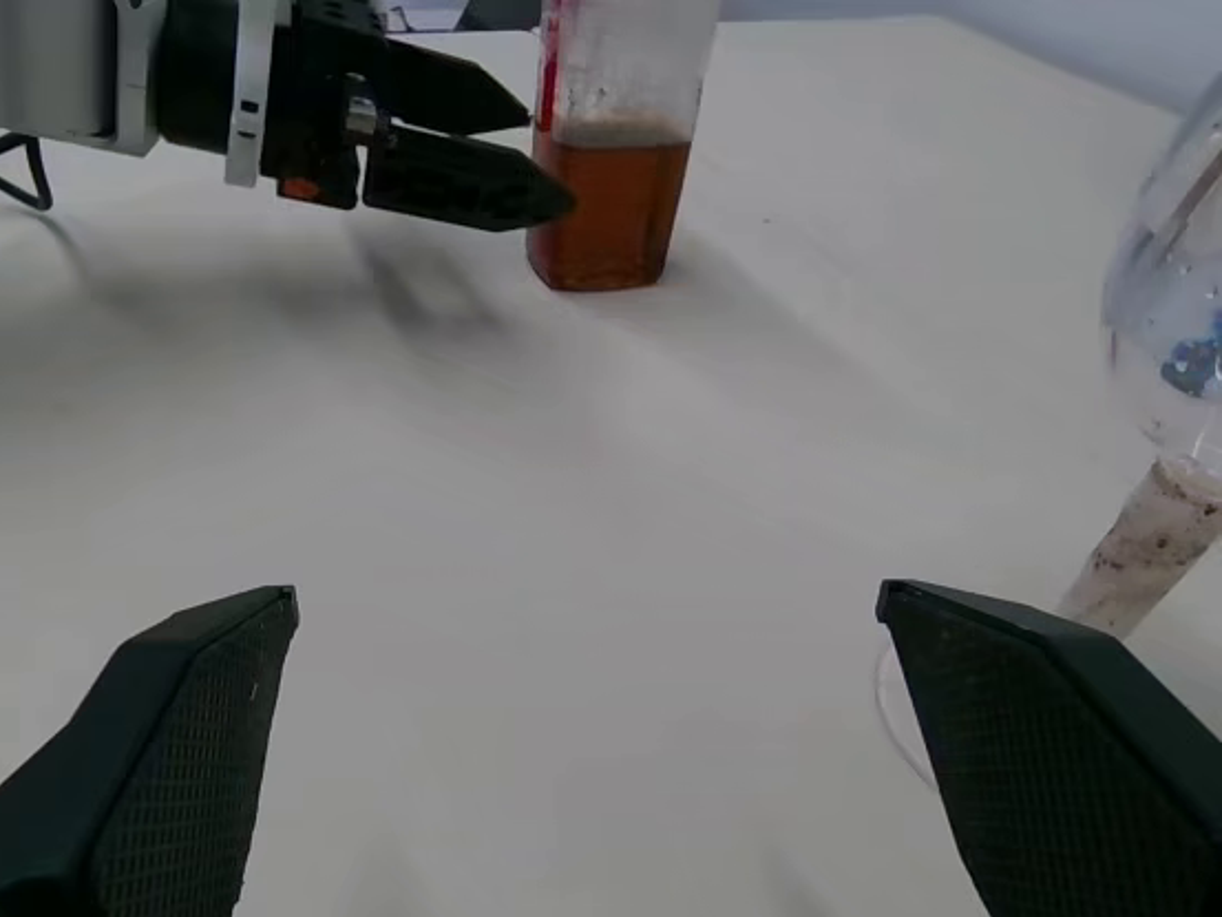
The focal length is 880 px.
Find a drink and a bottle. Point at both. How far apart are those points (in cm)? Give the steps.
Drink: pixel (611, 244), depth ≈ 36.3 cm
Bottle: pixel (626, 60), depth ≈ 31.2 cm
Offset in the image plane ≈ 5.0 cm
Depth offset = 36.3 - 31.2 = 5.1 cm
Straight-line distance = √(offset in the image plane² + depth offset²) = √(5.0² + 5.1²) = 7.1 cm
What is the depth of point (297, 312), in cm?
35.3
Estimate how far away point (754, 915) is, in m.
0.18
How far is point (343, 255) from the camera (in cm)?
38.9
